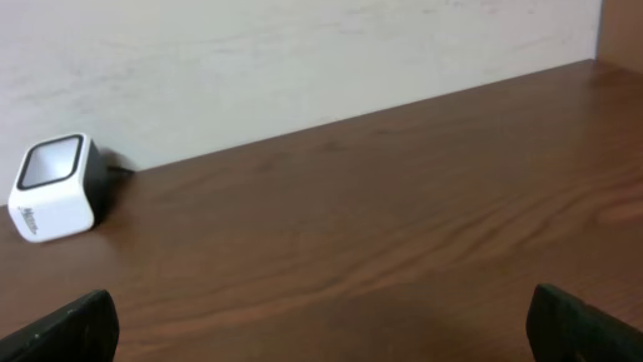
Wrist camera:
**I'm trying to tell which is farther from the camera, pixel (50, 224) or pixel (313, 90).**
Pixel (313, 90)

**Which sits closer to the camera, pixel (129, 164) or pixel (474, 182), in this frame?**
Pixel (474, 182)

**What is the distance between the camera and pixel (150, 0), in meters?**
Roughly 0.488 m

